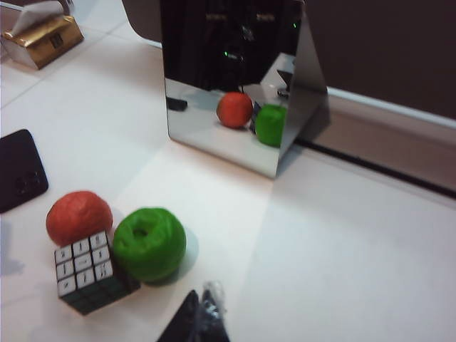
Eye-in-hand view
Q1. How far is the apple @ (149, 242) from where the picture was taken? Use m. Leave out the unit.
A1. 0.346

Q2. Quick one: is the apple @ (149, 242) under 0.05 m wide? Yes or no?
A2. no

